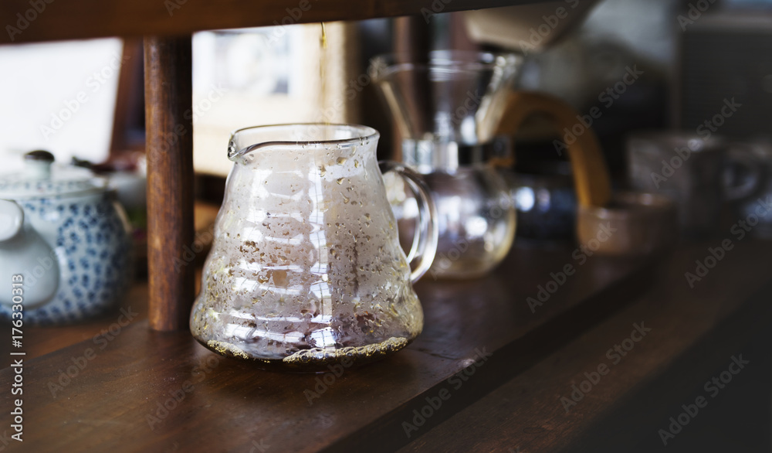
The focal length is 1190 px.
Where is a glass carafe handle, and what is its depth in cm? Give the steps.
Location: (423, 219)
Endpoints: (401, 164), (428, 269)
Apparent size = √((428 − 401)² + (269 − 164)²) = 108 px
True size ≈ 6.2 cm
Depth = focal length × true size ÷ apparent size = 1190 × 6.2 ÷ 108 = 68.3 cm
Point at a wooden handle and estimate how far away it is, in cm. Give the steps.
Location: (577, 148)
Endpoints: (514, 91), (610, 198)
Apparent size = √((610 − 514)² + (198 − 91)²) = 144 px
True size ≈ 10.2 cm
Depth = focal length × true size ÷ apparent size = 1190 × 10.2 ÷ 144 = 84.3 cm
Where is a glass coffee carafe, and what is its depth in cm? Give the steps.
Location: (310, 252)
Endpoints: (294, 368), (329, 124)
Apparent size = √((329 − 294)² + (368 − 124)²) = 246 px
True size ≈ 12.9 cm
Depth = focal length × true size ÷ apparent size = 1190 × 12.9 ÷ 246 = 62.4 cm
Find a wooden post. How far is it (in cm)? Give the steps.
Location: (170, 178)
Endpoints: (167, 37), (170, 329)
Apparent size = √((170 − 167)² + (329 − 37)²) = 292 px
True size ≈ 16.7 cm
Depth = focal length × true size ÷ apparent size = 1190 × 16.7 ÷ 292 = 68.1 cm
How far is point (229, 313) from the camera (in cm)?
63.0
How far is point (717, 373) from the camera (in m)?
0.803
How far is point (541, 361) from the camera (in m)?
0.724
